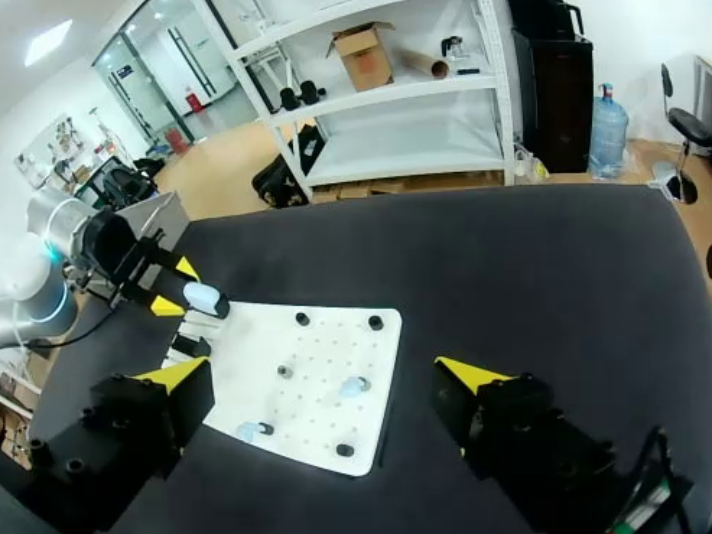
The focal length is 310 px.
- nearest pick (pixel 485,127, pixel 399,222): pixel 399,222
- nearest pick (pixel 220,247, pixel 555,253): pixel 555,253
- pixel 335,260 camera range: 369 mm
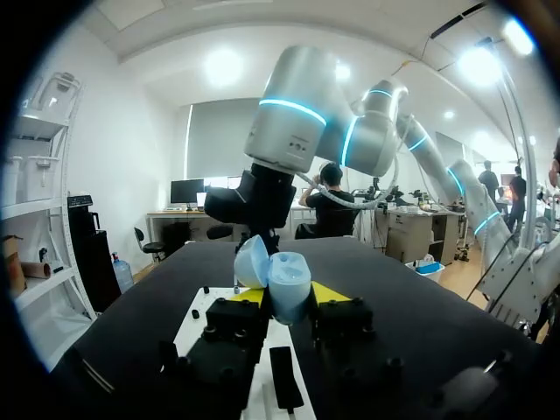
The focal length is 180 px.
- nearest pick (pixel 387,264, pixel 423,263): pixel 387,264
- nearest pick (pixel 153,237, pixel 318,280): pixel 318,280
- pixel 218,265 camera range: 455 mm
